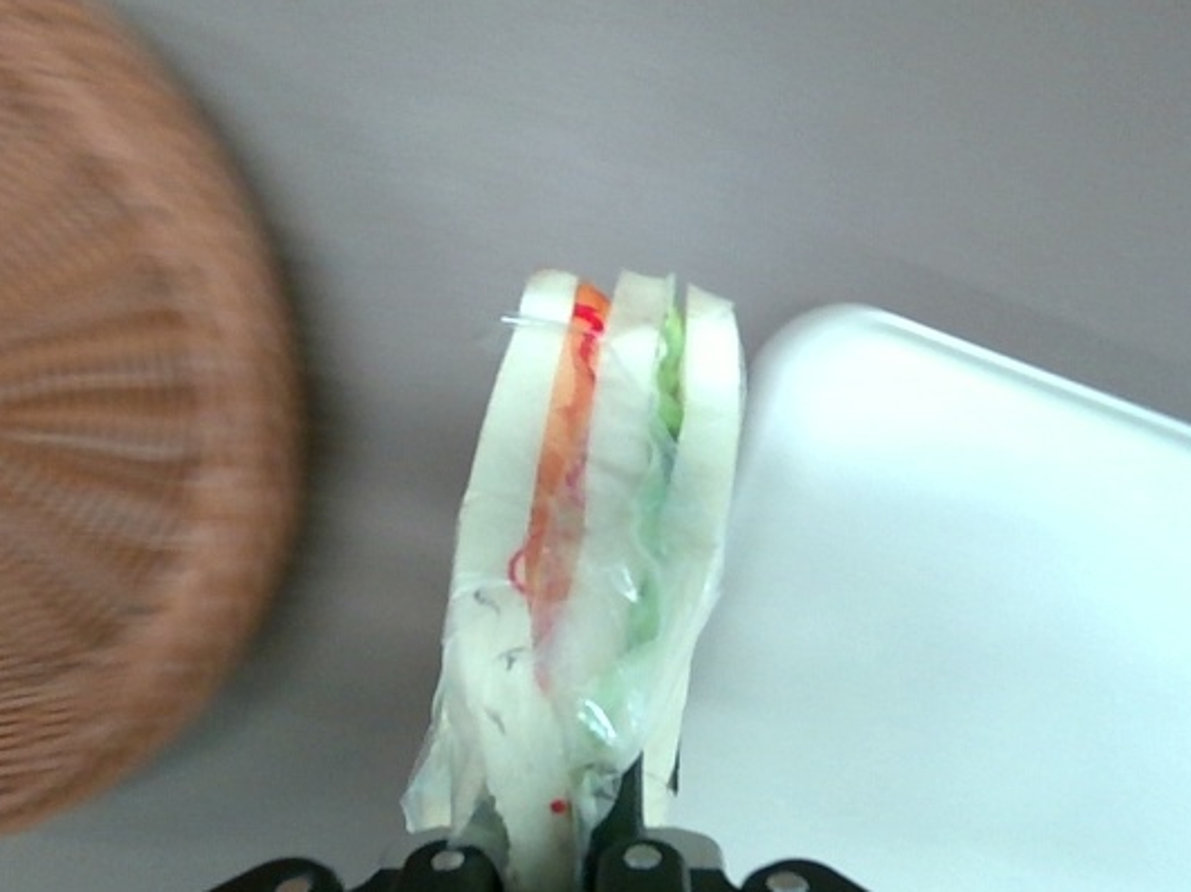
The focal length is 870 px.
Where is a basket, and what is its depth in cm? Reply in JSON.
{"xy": [108, 411], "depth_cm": 28.6}
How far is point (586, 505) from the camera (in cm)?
14.5
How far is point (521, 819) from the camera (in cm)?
12.3
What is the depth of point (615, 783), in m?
0.132
